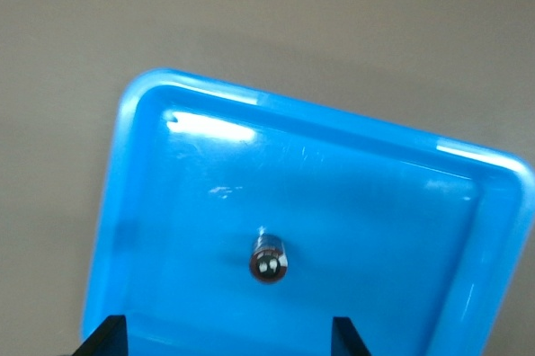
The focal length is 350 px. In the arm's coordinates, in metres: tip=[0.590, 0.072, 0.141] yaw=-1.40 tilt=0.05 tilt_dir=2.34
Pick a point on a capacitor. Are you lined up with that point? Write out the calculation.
Capacitor: pixel (268, 259)
Where the gripper would land: (247, 254)
Error right in the image ~ 0.018 m
Error up in the image ~ 0.007 m
Image right, in the arm's axes = (cos(yaw), sin(yaw)) = (cos(-1.40), sin(-1.40)) = (0.170, -0.985)
Image up, in the arm's axes = (-sin(yaw), cos(yaw)) = (0.985, 0.170)
Move = error right * image right + error up * image up = 0.018 * (0.170, -0.985) + 0.007 * (0.985, 0.170) = (0.010, -0.017) m
Goal = tip + move = (0.590, 0.072) + (0.010, -0.017) = (0.600, 0.055) m
Distance to move = sqrt(0.010**2 + (-0.017)**2) = 0.01972 m
Lined up (within 0.02 m)? 0.01972 < 0.02, so yes
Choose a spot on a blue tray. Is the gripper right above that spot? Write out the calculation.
Blue tray: pixel (140, 103)
Where the gripper would land: (247, 254)
Error right in the image ~ -0.078 m
Error up in the image ~ 0.129 m
Image right, in the arm's axes = (cos(yaw), sin(yaw)) = (cos(-1.40), sin(-1.40)) = (0.170, -0.985)
Image up, in the arm's axes = (-sin(yaw), cos(yaw)) = (0.985, 0.170)
Move = error right * image right + error up * image up = -0.078 * (0.170, -0.985) + 0.129 * (0.985, 0.170) = (0.114, 0.099) m
Goal = tip + move = (0.590, 0.072) + (0.114, 0.099) = (0.704, 0.171) m
Distance to move = sqrt(0.114**2 + 0.099**2) = 0.151 m
Lined up (within 0.02 m)? 0.151 >= 0.02, so no
